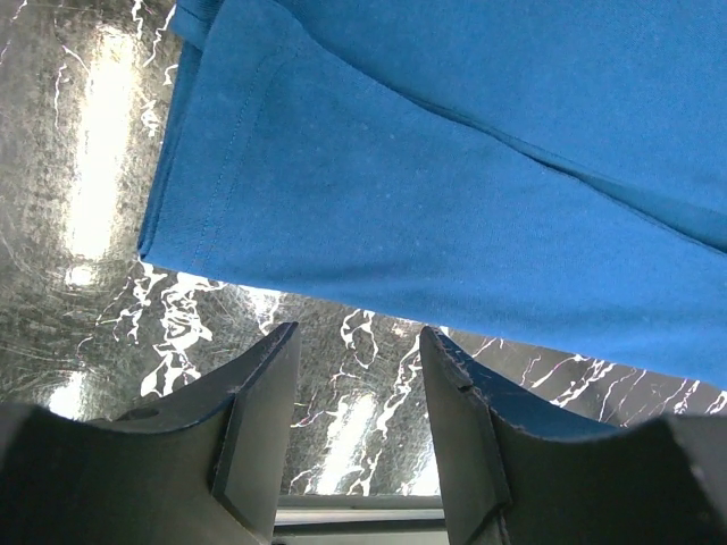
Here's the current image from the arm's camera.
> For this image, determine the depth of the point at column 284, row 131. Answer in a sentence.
In this image, the depth of the point at column 284, row 131 is roughly 18.7 cm.
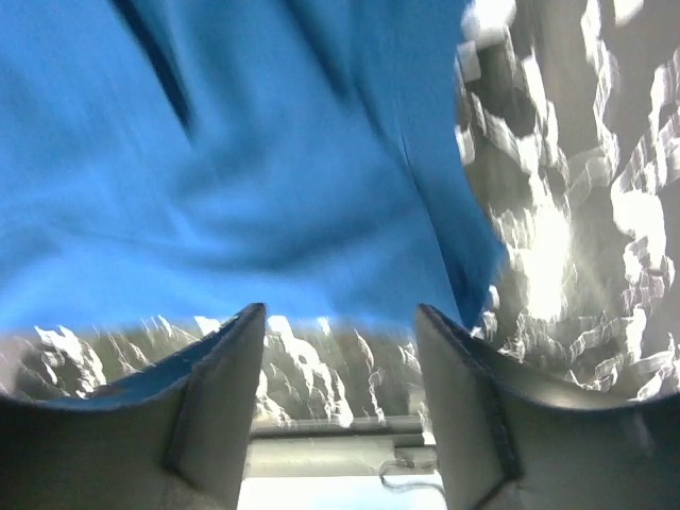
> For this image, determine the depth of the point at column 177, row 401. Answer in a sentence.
In this image, the depth of the point at column 177, row 401 is roughly 7.0 cm.
